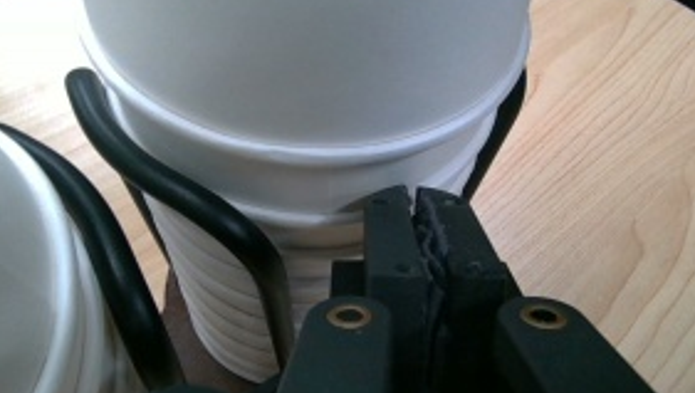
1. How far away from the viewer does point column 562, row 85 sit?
32.2 centimetres
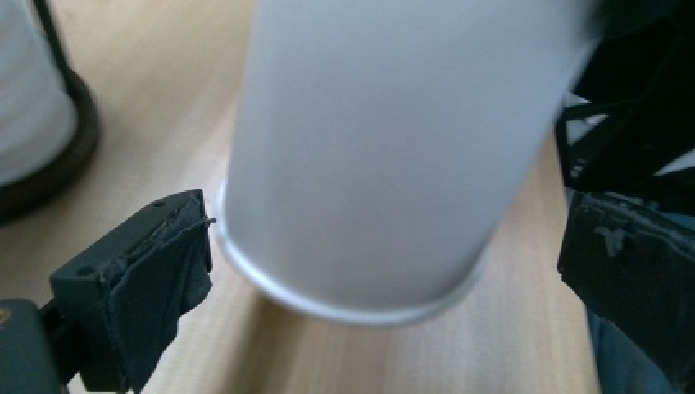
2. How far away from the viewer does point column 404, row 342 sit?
17.0 centimetres
